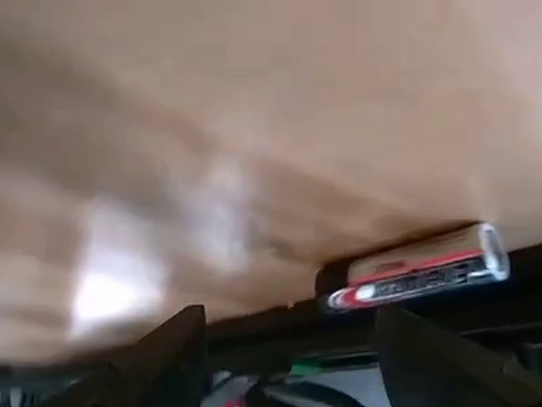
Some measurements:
Input: How much up-down offset separates the battery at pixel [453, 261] from the TCP's approach line in the tool frame? (Unit: millimeters)
Output: up 15 mm
Input: Give the lateral move that would center the gripper on the battery. (Unit: millimeters)
Output: right 36 mm
Input: The battery — depth? (Unit: millimeters)
Output: ~106 mm
